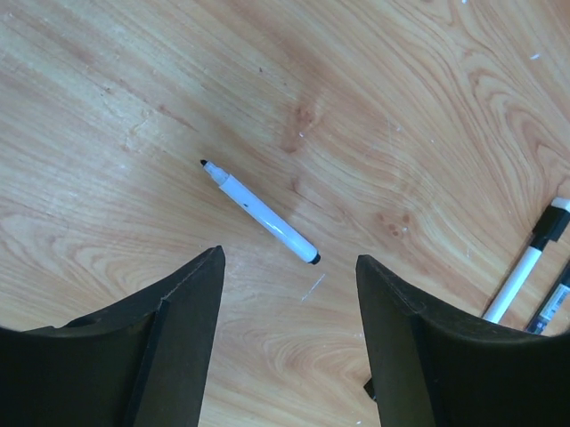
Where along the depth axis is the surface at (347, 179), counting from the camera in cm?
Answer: Approximately 20.1 centimetres.
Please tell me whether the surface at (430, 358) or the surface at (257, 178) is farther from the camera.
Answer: The surface at (257, 178).
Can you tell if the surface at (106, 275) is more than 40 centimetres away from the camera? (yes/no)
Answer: No.
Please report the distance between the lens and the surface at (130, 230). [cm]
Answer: Approximately 17.3 centimetres.
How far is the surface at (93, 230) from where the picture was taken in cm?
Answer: Approximately 16.9 centimetres.
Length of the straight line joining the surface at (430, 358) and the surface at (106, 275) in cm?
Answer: Approximately 16.1 centimetres.
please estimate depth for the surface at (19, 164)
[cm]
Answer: Approximately 15.2 centimetres.
